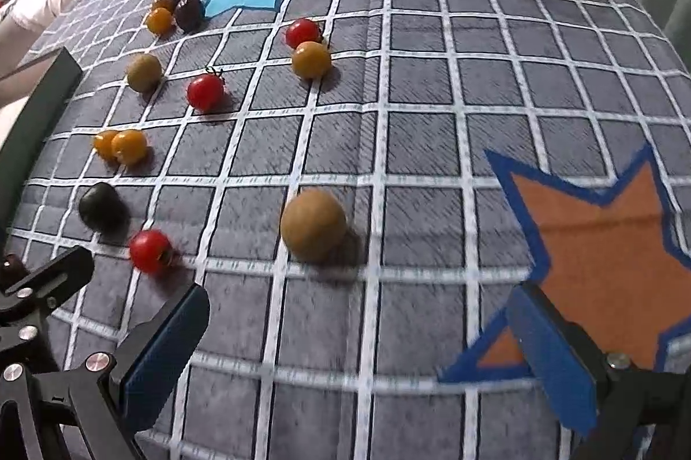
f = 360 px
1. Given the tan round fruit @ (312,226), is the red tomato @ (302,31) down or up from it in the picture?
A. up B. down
A.
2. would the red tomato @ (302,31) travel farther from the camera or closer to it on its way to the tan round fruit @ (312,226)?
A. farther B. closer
B.
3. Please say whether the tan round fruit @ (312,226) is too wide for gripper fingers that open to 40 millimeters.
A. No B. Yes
A.
